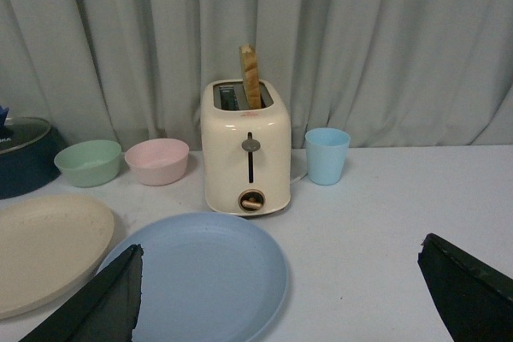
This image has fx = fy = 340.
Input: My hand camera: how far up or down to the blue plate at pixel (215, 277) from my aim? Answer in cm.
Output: down by 26 centimeters
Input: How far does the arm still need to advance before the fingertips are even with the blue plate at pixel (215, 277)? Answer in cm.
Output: 22 centimeters
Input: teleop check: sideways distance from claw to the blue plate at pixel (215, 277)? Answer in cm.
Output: left by 4 centimeters
